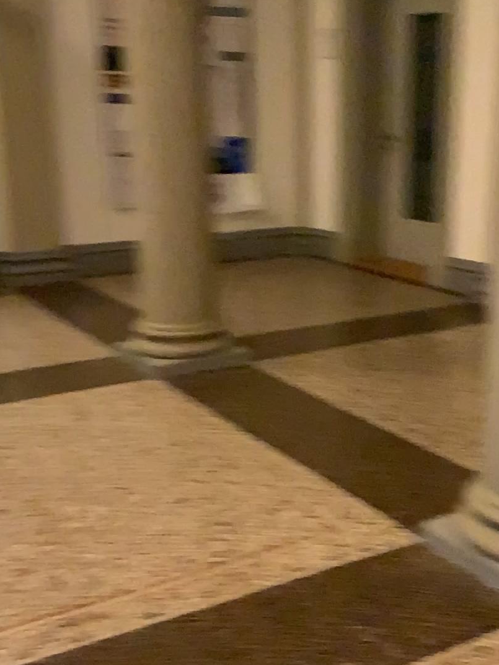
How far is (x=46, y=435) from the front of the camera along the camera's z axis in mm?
4216

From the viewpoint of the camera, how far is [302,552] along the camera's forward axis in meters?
3.11

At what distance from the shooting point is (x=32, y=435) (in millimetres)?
4224

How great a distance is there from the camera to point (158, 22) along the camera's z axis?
484 cm

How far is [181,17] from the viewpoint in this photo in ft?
15.7

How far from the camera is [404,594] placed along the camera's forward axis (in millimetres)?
2832

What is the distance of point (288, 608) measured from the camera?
2.79 meters

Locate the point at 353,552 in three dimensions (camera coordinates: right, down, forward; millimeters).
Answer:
(329, 697, 3097)

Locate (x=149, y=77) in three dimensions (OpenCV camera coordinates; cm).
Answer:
(-49, -125, 494)

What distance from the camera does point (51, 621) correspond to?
9.07 ft

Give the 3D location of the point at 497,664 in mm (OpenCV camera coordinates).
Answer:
(634, 848, 2468)

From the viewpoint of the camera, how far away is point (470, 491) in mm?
3256
